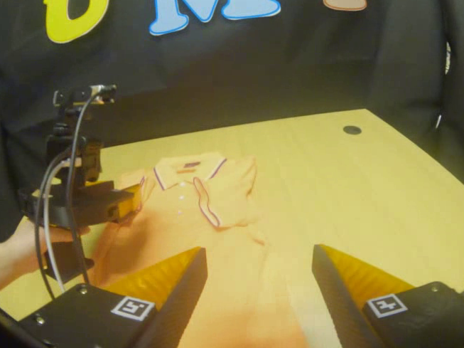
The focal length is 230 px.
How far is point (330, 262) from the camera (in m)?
0.119
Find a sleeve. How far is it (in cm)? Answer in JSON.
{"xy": [224, 191], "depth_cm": 43.5}
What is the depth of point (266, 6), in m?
0.469
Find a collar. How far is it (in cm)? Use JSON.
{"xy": [177, 169], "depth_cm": 51.8}
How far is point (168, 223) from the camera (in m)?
0.381
